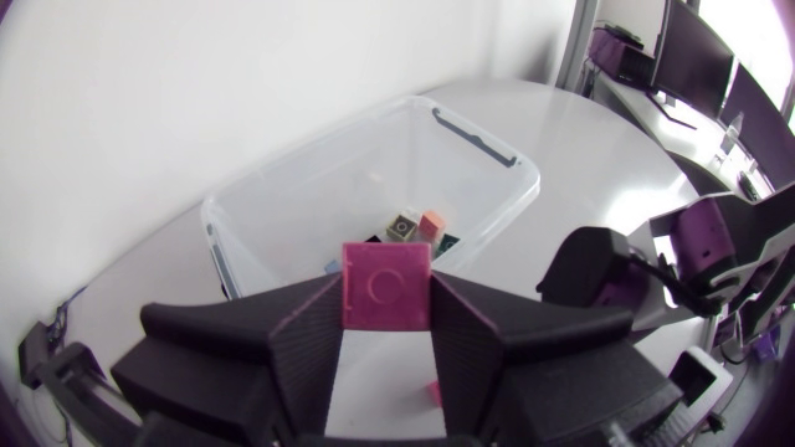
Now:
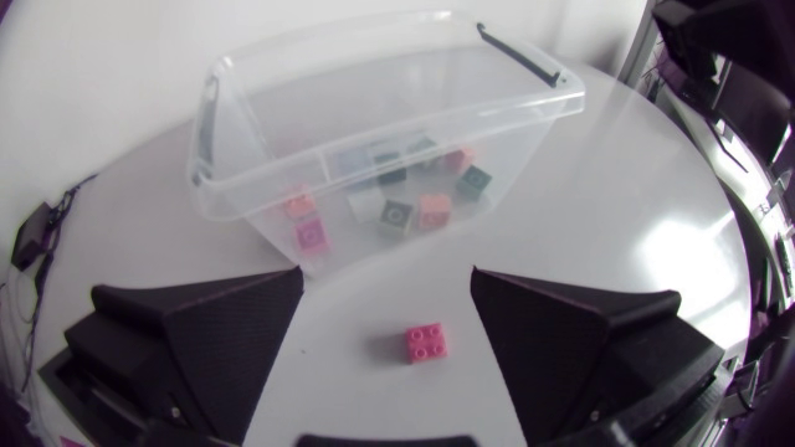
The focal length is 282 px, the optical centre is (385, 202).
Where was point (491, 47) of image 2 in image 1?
[447, 130]
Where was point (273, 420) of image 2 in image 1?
out of view
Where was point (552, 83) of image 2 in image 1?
[509, 166]
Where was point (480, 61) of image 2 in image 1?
[438, 144]
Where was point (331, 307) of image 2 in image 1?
[361, 382]
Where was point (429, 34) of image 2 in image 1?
[388, 127]
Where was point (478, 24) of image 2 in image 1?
[434, 109]
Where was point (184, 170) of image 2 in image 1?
[179, 281]
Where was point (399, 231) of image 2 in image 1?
hidden
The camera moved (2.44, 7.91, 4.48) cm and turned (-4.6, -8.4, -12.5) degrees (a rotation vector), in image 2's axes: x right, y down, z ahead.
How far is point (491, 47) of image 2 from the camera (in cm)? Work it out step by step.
In image 1: (447, 130)
Lens distortion: too large to triangulate
Depth ≈ 25.2 cm
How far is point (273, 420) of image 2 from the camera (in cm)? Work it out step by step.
In image 1: out of view, so can't triangulate
Depth ≈ 18.5 cm
